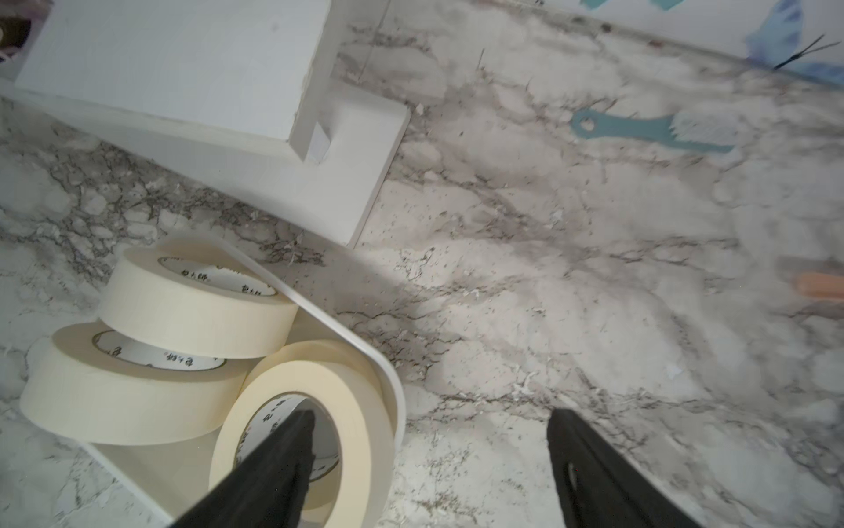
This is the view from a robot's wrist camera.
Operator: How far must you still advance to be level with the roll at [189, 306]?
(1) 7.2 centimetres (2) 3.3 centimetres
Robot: (1)
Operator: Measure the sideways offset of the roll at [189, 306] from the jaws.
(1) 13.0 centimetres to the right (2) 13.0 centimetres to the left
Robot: (2)
